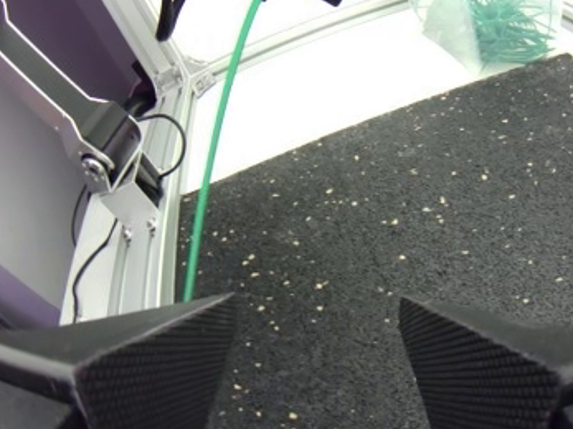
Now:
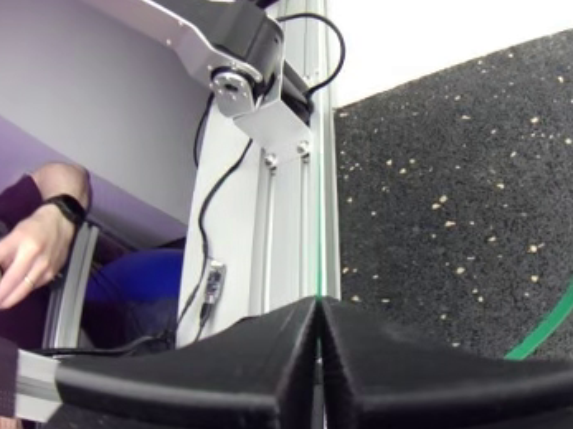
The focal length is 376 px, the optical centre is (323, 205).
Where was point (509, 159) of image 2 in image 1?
[304, 222]
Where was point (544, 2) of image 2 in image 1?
[359, 99]
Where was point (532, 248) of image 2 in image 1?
[318, 285]
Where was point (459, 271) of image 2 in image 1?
[260, 309]
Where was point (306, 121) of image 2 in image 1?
[155, 202]
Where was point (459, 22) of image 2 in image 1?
[288, 122]
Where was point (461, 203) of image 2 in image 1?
[264, 259]
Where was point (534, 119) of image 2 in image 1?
[328, 190]
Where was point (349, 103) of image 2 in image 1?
[192, 190]
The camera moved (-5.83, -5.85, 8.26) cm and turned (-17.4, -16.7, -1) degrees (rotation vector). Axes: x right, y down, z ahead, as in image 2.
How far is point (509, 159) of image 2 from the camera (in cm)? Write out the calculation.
Same point in image 1: (304, 222)
Lens distortion: too large to triangulate
Depth by eye ≈ 27.4 cm
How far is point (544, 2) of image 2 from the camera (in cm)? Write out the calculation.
Same point in image 1: (359, 99)
Lens distortion: too large to triangulate
Depth by eye ≈ 32.1 cm
